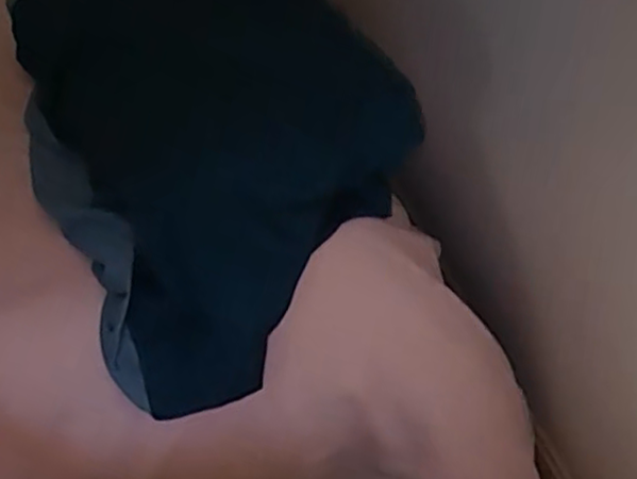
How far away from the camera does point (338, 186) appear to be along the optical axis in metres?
0.702

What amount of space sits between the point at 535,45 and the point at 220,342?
39.4 cm

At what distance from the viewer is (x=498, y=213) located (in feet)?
2.959

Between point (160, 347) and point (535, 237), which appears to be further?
point (535, 237)

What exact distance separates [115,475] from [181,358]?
0.131 metres

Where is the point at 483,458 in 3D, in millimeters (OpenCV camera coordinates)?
(170, 226, 771)

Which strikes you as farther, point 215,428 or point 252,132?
point 252,132

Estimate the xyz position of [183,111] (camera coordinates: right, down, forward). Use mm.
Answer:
(-133, -126, 759)

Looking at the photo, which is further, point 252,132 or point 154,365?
point 252,132

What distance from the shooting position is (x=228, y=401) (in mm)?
666

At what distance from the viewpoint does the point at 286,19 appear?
77.9cm

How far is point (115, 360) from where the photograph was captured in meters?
0.635

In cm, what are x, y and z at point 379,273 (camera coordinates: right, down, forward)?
(5.7, 3.2, 70.7)

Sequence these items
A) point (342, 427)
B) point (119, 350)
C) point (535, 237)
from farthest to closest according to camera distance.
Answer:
point (535, 237), point (342, 427), point (119, 350)

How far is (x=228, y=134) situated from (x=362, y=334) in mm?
234

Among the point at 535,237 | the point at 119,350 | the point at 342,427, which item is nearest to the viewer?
the point at 119,350

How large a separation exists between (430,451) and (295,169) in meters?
0.308

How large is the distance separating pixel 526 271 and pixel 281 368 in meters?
0.376

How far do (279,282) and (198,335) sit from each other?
85 millimetres

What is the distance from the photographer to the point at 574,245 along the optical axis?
2.741 ft

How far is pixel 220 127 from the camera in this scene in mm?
748

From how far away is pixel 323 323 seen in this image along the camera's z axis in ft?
2.235

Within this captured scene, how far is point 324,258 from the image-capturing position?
672mm
